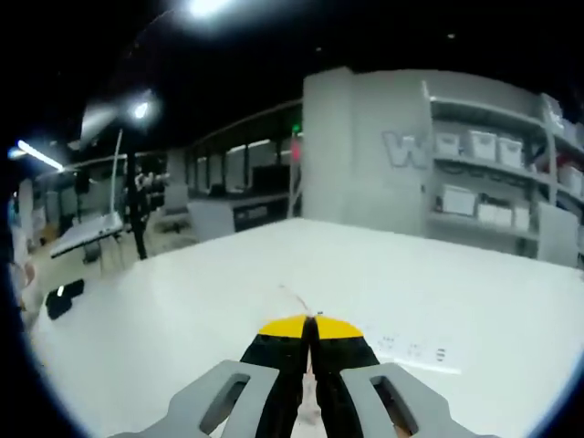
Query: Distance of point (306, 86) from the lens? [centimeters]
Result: around 259.2 centimeters
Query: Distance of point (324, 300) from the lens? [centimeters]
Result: around 33.8 centimeters
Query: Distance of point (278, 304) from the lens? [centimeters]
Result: around 32.6 centimeters
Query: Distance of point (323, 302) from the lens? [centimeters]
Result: around 33.3 centimeters
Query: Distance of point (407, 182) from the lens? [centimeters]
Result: around 241.1 centimeters
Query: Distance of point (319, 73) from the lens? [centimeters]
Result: around 242.9 centimeters
